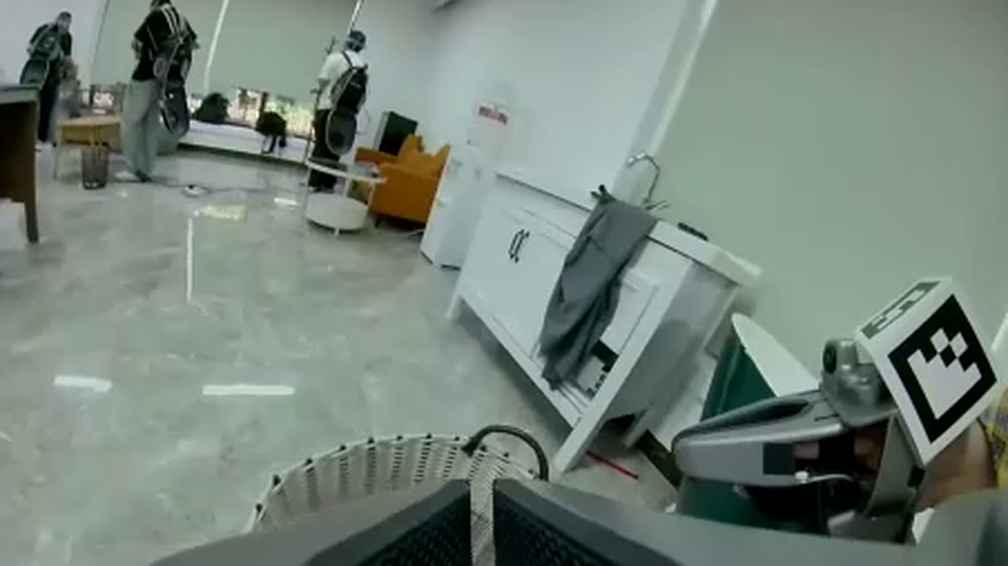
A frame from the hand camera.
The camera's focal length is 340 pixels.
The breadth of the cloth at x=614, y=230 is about 17.7 centimeters.
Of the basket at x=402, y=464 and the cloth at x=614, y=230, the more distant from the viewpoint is the cloth.
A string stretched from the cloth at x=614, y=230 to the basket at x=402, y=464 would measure 77.3 centimeters.
